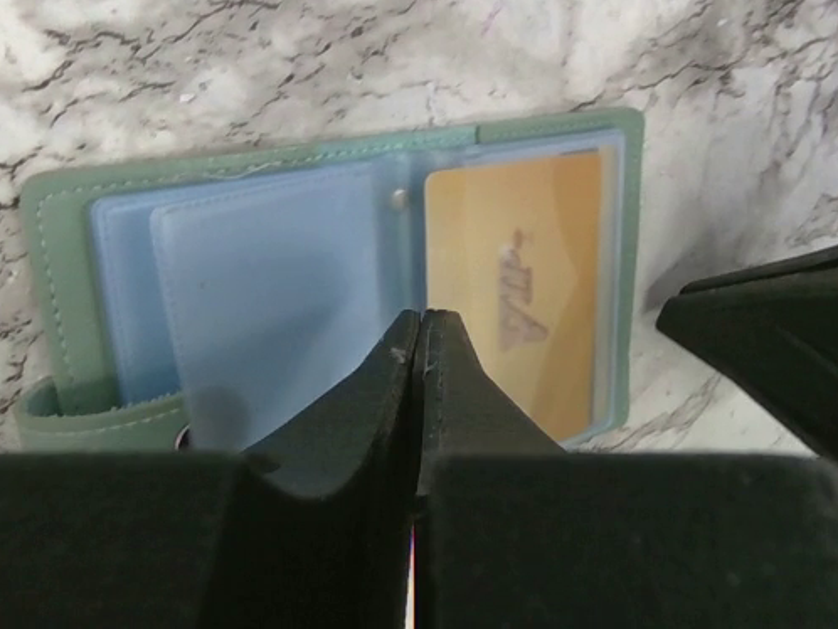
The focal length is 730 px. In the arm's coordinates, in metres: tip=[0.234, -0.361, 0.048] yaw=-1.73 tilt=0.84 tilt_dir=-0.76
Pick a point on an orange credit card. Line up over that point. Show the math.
Orange credit card: at (514, 212)
Going straight down, the gripper lands at: (351, 285)
Error right in the image ≈ 0.050 m
Error up in the image ≈ 0.013 m
Image right, in the arm's axes = (cos(yaw), sin(yaw)) = (cos(-1.73), sin(-1.73)) = (-0.159, -0.987)
Image up, in the arm's axes = (-sin(yaw), cos(yaw)) = (0.987, -0.159)
Move = error right × image right + error up × image up = 0.050 × (-0.159, -0.987) + 0.013 × (0.987, -0.159) = (0.005, -0.051) m
Goal = tip + move = (0.234, -0.361) + (0.005, -0.051) = (0.239, -0.412) m
Length of the move = √(0.005² + (-0.051)²) = 0.051 m
Lined up before moving (within 0.02 m)? 0.051 ≥ 0.02, so no
